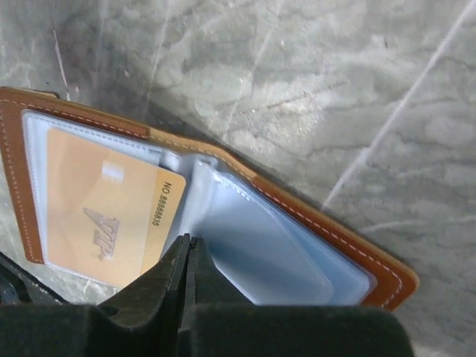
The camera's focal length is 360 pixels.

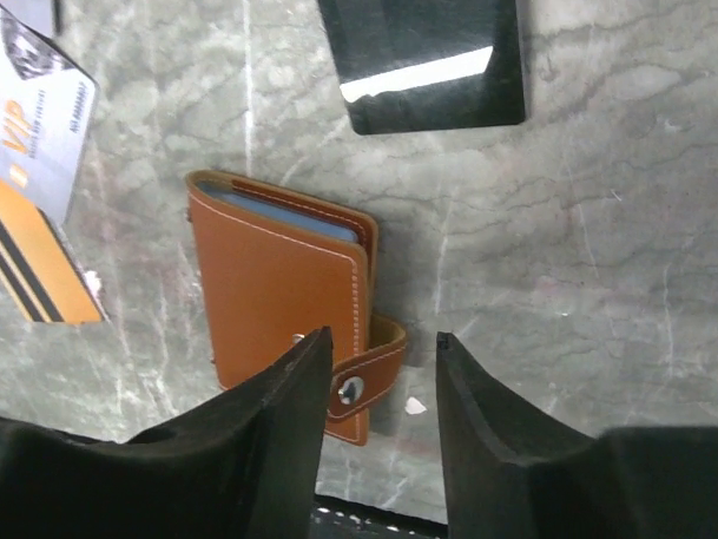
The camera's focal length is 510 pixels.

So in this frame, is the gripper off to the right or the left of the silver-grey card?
right
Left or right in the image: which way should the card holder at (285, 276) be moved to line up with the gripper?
right
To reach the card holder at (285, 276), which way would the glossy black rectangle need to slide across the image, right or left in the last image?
left
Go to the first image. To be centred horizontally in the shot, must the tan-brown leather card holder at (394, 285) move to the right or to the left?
left
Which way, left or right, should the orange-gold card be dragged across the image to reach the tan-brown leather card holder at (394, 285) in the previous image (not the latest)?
right
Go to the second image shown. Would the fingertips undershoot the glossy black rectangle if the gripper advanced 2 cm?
yep
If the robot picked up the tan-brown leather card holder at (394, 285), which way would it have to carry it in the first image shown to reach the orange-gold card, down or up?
up
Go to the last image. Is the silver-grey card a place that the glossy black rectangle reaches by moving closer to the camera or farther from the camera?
farther
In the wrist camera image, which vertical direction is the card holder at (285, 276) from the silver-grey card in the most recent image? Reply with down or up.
down
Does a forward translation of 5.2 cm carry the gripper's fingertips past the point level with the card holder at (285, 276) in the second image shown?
yep
